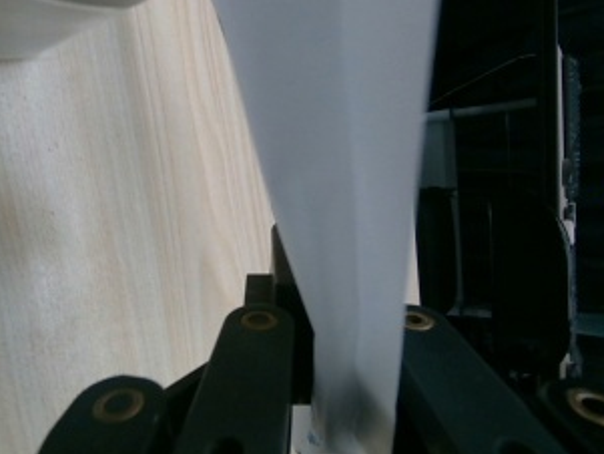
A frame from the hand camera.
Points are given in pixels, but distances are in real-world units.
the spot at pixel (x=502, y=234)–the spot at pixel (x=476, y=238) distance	5.9 inches.
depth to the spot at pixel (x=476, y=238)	50.8 inches.
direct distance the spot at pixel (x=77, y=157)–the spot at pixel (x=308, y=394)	5.9 inches.
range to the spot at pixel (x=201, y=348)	9.4 inches.
